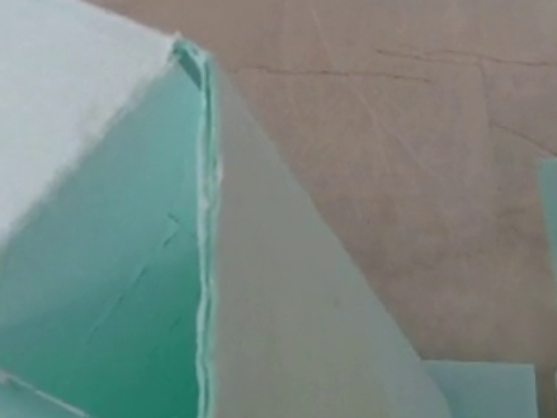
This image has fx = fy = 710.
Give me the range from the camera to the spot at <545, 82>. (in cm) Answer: 16.4 centimetres.
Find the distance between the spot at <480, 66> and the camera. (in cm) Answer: 17.4 centimetres.
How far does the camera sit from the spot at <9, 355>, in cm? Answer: 7.1 centimetres.
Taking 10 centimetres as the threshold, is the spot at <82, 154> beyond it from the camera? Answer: No.
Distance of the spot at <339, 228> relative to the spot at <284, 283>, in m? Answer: 0.108 metres.
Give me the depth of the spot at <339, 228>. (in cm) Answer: 18.4 centimetres.
